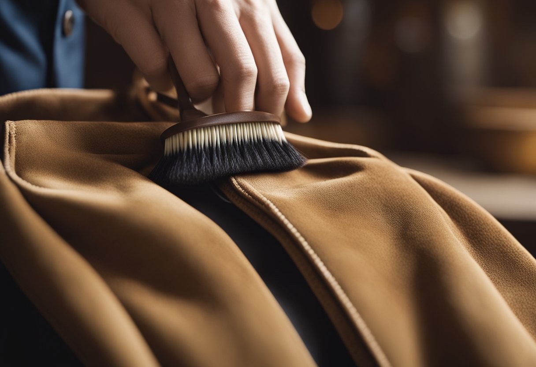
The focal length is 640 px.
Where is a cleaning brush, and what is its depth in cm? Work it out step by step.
Pixel: (221, 144)
Edges: (164, 143), (302, 155)
Span in the image = sqrt((302 - 164)^2 + (155 - 143)^2) = 139 px
Actual span: about 9.2 cm
Distance = focal length * actual span / span in the image = 640 * 9.2 / 139 = 42.4 cm
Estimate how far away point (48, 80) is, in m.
0.57
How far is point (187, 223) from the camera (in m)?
0.37
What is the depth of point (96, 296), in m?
0.34
